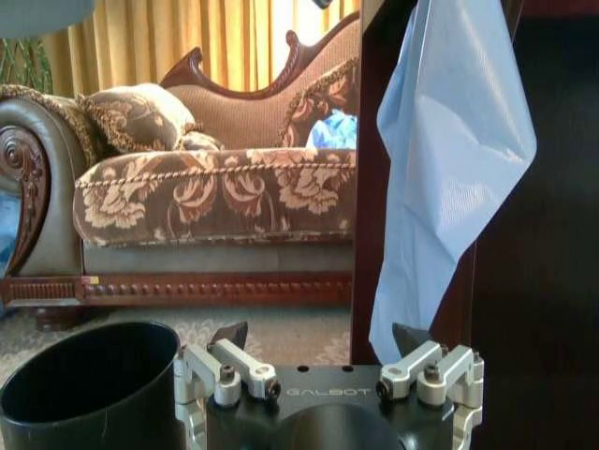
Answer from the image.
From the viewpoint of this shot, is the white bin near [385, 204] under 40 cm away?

The camera can't see the white bin from here.

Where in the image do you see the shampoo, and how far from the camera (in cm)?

The camera can't see the shampoo from here.

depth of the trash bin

53.4 cm, roughly.

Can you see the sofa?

yes

